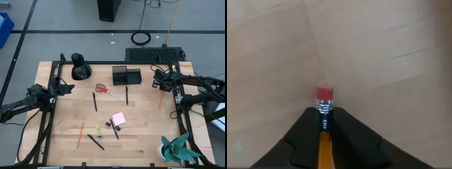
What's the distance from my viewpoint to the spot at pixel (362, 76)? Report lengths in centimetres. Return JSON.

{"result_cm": 11.1}

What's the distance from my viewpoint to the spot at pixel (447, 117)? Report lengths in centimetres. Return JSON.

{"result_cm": 12.1}

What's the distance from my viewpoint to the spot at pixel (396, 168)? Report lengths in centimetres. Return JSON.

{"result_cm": 6.1}

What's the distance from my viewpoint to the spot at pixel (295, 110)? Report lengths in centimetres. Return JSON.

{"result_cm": 10.8}

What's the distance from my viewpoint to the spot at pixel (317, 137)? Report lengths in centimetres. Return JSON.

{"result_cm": 7.7}

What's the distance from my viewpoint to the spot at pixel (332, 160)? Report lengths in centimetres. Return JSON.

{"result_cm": 10.8}

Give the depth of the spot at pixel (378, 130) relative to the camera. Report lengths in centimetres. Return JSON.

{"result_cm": 11.6}

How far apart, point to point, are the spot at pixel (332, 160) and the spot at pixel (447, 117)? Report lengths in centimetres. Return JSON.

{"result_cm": 5.6}

